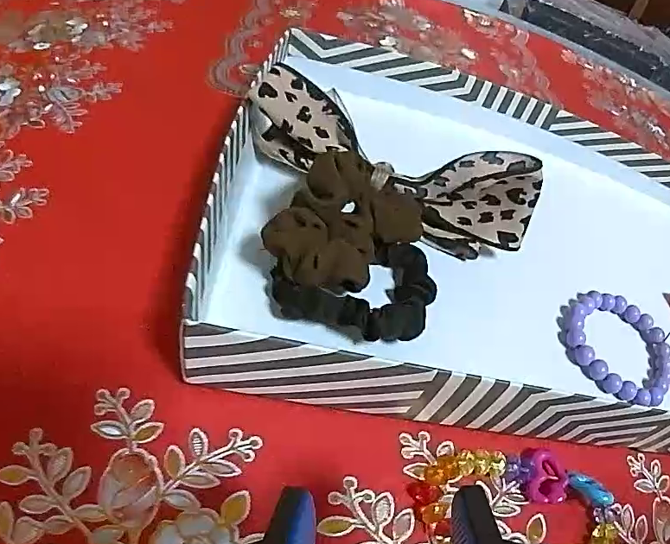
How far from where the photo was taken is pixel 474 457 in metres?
0.175

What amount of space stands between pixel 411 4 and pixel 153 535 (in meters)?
0.525

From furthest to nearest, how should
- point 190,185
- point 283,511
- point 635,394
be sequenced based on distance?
point 190,185 > point 635,394 > point 283,511

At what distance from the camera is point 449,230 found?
24.7cm

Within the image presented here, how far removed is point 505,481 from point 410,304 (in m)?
0.078

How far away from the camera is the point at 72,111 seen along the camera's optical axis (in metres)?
0.268

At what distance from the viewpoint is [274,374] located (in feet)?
0.536

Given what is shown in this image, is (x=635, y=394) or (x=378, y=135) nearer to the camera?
(x=635, y=394)

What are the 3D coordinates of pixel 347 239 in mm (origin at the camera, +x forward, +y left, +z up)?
(208, -5, 13)

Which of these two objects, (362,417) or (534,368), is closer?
(362,417)

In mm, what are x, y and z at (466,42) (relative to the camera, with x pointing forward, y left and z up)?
(469, -119, 225)

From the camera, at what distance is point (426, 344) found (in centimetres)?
20.8

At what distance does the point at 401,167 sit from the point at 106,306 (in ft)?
0.554

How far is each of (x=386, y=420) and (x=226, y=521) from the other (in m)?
0.068

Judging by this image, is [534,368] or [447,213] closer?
[534,368]

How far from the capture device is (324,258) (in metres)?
0.193

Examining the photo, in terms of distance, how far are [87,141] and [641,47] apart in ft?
2.405

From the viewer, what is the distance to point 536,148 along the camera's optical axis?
1.123ft

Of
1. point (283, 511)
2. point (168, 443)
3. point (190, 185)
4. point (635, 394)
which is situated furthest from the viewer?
point (190, 185)

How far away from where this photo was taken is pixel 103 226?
0.216 meters

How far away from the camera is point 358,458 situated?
0.565ft

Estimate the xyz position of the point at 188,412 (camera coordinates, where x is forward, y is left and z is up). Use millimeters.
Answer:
(170, 50, -46)

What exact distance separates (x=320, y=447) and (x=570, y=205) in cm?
22.8
